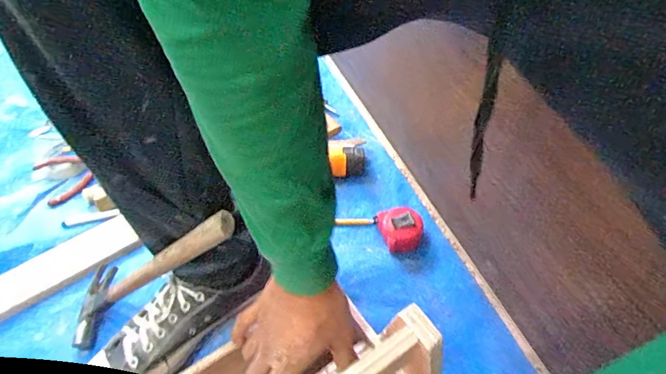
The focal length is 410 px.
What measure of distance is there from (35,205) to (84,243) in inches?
6.32

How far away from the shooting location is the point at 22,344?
56.2 centimetres

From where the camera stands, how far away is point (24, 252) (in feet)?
2.100

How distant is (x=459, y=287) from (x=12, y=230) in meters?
0.726

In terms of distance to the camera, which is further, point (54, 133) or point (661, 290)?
point (54, 133)

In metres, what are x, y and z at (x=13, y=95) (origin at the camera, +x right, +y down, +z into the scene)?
(-0.730, -0.208, 0.938)

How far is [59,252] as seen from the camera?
0.630 m

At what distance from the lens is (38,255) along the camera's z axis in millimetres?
632

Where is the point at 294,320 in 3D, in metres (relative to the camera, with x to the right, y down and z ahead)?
(-0.037, 0.129, 0.396)

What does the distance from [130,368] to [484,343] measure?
435mm

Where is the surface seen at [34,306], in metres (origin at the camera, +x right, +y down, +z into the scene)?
(-0.429, 0.171, 0.589)

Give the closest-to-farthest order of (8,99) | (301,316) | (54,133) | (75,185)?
(301,316) → (75,185) → (54,133) → (8,99)

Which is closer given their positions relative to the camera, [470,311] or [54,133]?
[470,311]

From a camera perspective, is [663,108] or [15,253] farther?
[15,253]

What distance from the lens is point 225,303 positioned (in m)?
0.529

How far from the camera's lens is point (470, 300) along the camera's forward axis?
565 millimetres

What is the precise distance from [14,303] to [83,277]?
89 millimetres

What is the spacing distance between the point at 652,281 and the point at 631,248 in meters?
0.026

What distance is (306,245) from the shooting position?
340mm

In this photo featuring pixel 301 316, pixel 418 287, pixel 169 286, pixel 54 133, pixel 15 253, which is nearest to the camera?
pixel 301 316

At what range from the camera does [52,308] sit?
58.6 cm

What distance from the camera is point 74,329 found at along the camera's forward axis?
57.2cm

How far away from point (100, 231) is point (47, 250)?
78 millimetres
